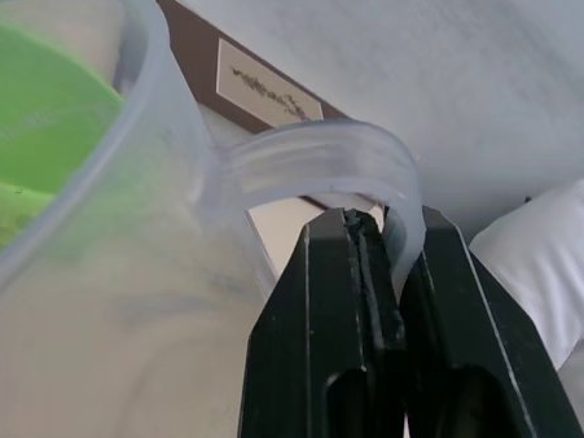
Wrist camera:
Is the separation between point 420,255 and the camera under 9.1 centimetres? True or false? True.
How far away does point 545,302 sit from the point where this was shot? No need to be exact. Approximately 60 centimetres.
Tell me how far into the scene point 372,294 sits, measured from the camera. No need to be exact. Approximately 7 centimetres.
